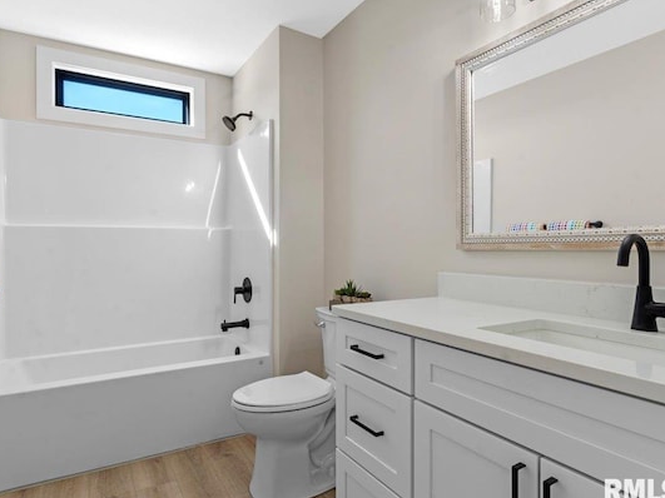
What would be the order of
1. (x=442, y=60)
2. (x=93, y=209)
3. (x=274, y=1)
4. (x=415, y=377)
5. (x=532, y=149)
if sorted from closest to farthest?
(x=415, y=377) → (x=532, y=149) → (x=442, y=60) → (x=274, y=1) → (x=93, y=209)

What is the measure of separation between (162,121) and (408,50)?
6.51 feet

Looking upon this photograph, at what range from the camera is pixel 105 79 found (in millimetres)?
2910

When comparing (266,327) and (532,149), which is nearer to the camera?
(532,149)

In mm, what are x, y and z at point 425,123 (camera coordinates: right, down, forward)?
(420, -577, 1909)

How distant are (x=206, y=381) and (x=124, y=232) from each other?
128 centimetres

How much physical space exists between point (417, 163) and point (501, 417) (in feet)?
4.25

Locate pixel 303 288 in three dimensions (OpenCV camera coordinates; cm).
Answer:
(-19, 25, 259)

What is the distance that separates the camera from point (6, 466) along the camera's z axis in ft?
6.00

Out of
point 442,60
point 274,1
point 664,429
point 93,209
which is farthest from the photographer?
point 93,209

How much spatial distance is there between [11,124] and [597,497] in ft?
10.9

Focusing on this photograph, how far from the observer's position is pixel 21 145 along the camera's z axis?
2.55 meters

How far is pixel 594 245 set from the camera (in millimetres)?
1312

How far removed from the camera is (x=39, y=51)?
2.60 m

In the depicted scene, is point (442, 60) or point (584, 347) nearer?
point (584, 347)

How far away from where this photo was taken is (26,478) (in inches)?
73.4

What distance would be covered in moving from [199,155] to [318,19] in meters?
1.36

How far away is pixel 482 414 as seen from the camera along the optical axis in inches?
37.4

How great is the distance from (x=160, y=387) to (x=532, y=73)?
2254 mm

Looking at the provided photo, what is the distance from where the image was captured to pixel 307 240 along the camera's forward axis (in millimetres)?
2618

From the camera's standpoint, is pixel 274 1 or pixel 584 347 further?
pixel 274 1

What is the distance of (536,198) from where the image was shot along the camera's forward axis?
148 centimetres

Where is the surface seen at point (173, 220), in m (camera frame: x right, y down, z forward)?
(-1.22, -0.22, 3.07)
